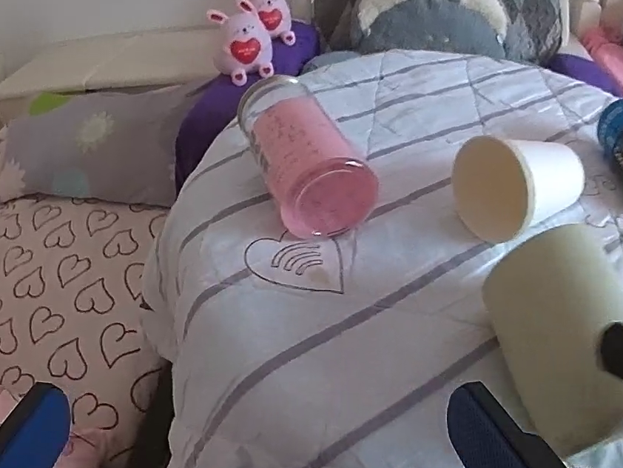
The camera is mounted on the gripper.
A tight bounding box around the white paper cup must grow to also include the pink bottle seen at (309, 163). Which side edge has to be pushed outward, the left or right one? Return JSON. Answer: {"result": "left"}
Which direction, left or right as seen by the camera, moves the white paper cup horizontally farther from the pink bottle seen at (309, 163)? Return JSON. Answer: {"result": "right"}
